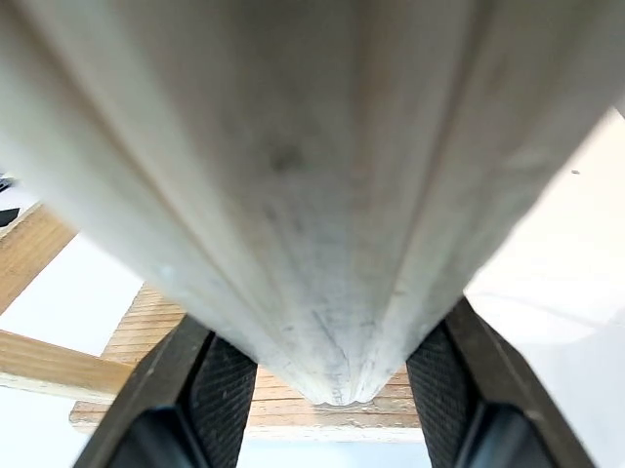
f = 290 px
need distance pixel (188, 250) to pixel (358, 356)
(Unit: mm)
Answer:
47 mm.
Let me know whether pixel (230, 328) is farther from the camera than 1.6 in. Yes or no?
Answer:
Yes.
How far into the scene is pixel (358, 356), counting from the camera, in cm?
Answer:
7.3 cm.
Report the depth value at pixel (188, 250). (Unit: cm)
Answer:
5.2 cm.
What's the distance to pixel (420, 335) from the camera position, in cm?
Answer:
7.0 cm.
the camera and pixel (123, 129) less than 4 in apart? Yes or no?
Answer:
Yes.
